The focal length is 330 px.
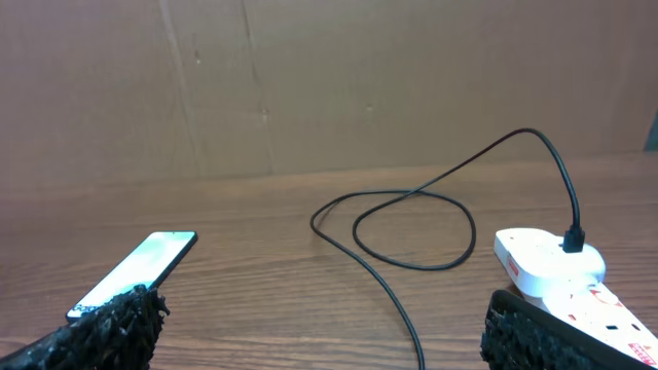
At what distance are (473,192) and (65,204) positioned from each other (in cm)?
73.0

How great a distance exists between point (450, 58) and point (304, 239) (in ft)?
1.229

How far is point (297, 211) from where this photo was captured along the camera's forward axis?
0.513 meters

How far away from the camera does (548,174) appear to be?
20.83 inches

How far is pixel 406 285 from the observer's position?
1.134 ft

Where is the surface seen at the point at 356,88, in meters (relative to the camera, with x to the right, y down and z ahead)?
(0.051, -0.163, 0.573)

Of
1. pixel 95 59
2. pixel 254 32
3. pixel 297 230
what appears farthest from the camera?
pixel 95 59

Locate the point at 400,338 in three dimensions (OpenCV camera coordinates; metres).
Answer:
(0.065, 0.135, 0.289)

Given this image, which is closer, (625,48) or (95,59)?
(625,48)

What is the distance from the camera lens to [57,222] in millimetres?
566

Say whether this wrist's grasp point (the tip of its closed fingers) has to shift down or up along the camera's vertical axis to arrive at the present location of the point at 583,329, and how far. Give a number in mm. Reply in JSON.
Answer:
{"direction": "down", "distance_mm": 76}

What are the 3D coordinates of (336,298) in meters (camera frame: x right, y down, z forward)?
(0.011, 0.117, 0.340)

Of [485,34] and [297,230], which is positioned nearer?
[297,230]

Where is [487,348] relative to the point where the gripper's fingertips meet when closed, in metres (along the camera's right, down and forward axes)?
(0.048, 0.014, 0.002)

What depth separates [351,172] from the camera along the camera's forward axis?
24.45 inches

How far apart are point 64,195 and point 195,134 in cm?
30.6

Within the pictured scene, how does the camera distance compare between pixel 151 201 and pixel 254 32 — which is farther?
pixel 151 201

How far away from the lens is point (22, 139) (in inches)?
26.45

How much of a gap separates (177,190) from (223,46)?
10.90 inches

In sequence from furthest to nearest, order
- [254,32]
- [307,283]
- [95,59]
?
1. [95,59]
2. [254,32]
3. [307,283]

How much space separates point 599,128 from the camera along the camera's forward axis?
1.853 feet

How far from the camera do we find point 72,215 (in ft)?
1.917

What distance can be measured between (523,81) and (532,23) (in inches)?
3.44

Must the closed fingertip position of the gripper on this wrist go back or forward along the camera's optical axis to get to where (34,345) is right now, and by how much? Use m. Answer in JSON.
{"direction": "back", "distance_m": 0.034}

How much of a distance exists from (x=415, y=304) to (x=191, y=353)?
21.2 cm

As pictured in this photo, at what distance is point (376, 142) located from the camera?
61.0cm

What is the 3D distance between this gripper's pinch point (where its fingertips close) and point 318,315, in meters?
0.246
